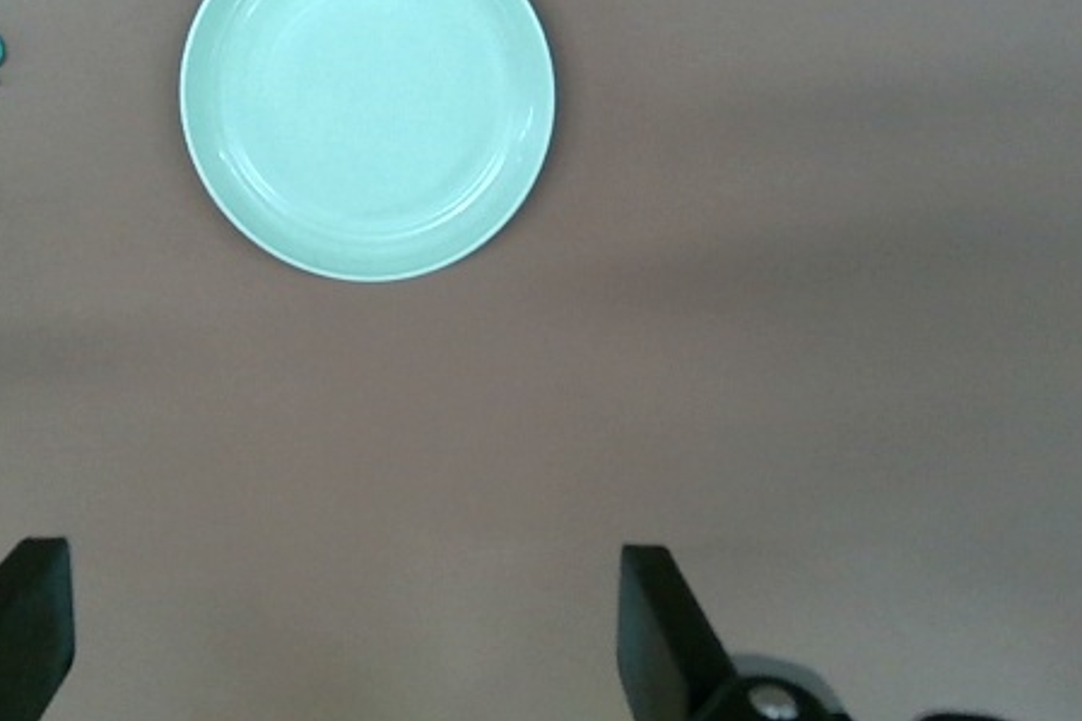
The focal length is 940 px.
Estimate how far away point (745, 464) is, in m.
0.577
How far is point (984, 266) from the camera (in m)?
0.536
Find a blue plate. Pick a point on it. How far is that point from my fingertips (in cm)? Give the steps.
Where the fingertips would meet: pixel (354, 565), depth ≈ 16.4 cm
Blue plate: pixel (369, 71), depth ≈ 50.9 cm
Ahead = object depth - fingertip depth = 50.9 - 16.4 = 34.5 cm
Right of the fingertips ≈ -1.4 cm
Down from the fingertips ≈ -14.4 cm
Straight-line distance = √(ahead² + right² + down²) = √(34.5² + (-1.4)² + (-14.4)²) = 37.4 cm
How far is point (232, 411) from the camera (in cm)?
57.6
